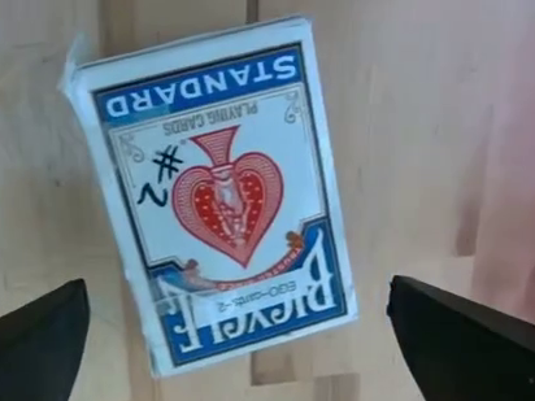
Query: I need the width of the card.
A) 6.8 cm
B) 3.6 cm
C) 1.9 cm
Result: A
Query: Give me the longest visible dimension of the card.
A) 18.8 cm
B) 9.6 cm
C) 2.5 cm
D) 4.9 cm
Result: B
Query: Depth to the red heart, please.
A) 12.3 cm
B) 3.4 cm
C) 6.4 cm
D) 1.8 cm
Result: A
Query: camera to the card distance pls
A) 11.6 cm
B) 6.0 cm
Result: A
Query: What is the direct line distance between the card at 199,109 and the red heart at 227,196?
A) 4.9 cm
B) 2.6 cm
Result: B
